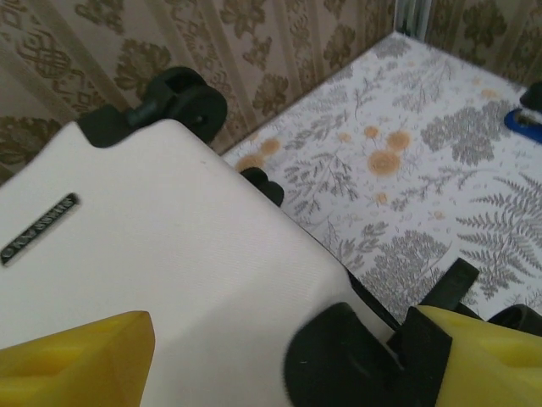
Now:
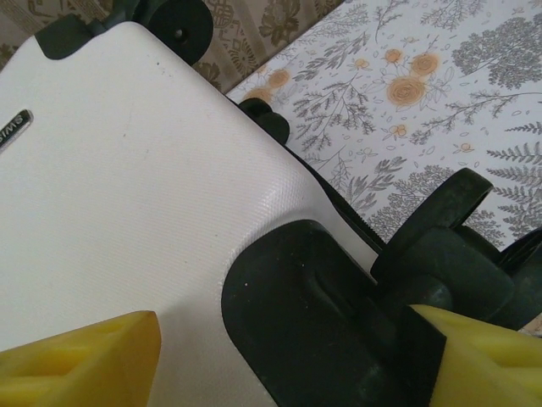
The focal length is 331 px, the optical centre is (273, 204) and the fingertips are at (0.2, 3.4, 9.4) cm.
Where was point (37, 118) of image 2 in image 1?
[87, 202]
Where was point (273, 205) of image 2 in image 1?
[319, 294]
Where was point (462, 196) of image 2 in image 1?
[462, 284]
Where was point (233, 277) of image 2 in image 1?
[292, 355]
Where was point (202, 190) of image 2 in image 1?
[258, 279]
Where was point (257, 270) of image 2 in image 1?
[310, 349]
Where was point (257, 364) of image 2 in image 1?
out of view
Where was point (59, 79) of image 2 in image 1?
[106, 167]
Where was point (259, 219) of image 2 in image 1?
[308, 306]
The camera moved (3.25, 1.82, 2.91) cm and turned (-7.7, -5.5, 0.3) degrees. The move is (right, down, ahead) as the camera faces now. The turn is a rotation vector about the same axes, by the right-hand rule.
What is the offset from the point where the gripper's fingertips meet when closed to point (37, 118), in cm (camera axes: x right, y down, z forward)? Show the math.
In image 1: (87, 202)
Lens distortion: small
Corrected for the turn = (87, 202) rotated by (7.7, 5.5, -0.3) degrees = (125, 159)
Disparity in x = 125 - 37 = 88 px
Pixels from centre = 125 - 273 = -148 px
Depth = (focal length * move right - pixels from centre * move ahead) / disparity = (331 * 3.25 - (-148) * 2.91) / 88 = (1075.75 - (-430.68)) / 88 = 1506.43 / 88 = 17.1 cm
Right of the camera ≈ -12.4 cm
Down from the camera ≈ -4.5 cm
Offset = (right, down, depth) - fingertips = (-12.4, -4.5, 17.1) - (0.2, 3.4, 9.4) = (-12.6, -7.9, 7.7) cm
Between the fingers? no
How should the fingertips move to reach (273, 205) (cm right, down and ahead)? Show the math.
In image 1: (319, 294)
Lens distortion: small
Corrected for the turn = (319, 294) rotated by (7.7, 5.5, -0.3) degrees = (351, 248)
Disparity in x = 351 - 273 = 78 px
Pixels from centre = 351 - 273 = 78 px
Depth = (focal length * move right - pixels from centre * move ahead) / disparity = (331 * 3.25 - 78 * 2.91) / 78 = (1075.75 - 226.98) / 78 = 848.77 / 78 = 10.9 cm
Right of the camera = (x - centre x) * depth / focal length = (273 - 273) * 10.9 / 331 = 0.0 cm
Down from the camera = (y - centre y) * depth / focal length = (205 - 204) * 10.9 / 331 = 0.0 cm
Offset = (right, down, depth) - fingertips = (0.0, 0.0, 10.9) - (0.2, 3.4, 9.4) = (-0.2, -3.4, 1.5) cm
Between the fingers? no
